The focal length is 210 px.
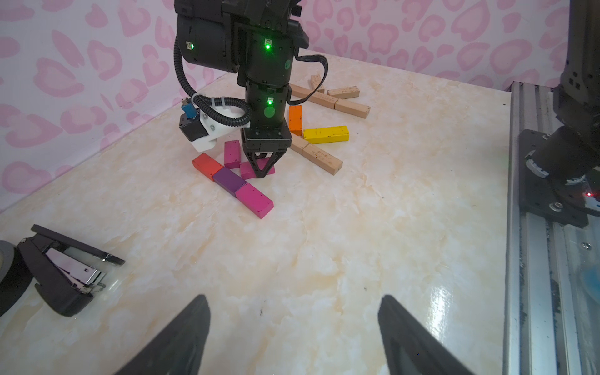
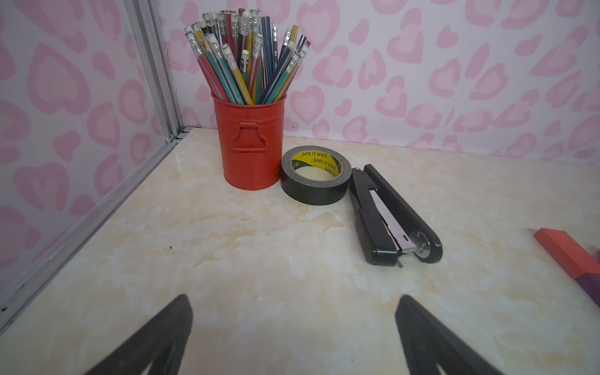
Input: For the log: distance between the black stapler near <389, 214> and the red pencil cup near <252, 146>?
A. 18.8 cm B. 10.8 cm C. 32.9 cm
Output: A. 18.8 cm
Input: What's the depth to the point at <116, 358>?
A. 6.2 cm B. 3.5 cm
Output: A. 6.2 cm
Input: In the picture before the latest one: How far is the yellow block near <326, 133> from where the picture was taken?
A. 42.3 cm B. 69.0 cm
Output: A. 42.3 cm
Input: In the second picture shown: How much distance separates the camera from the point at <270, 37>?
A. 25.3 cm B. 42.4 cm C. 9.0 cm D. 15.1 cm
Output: A. 25.3 cm
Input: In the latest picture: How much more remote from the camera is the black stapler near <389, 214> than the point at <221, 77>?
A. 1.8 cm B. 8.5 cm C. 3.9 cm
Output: C. 3.9 cm
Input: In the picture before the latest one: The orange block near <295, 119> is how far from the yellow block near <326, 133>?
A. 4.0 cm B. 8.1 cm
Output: B. 8.1 cm
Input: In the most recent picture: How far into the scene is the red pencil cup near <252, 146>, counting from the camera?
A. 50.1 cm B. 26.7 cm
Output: B. 26.7 cm
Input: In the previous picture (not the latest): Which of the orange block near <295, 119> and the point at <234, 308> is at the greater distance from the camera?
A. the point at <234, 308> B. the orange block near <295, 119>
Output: B. the orange block near <295, 119>
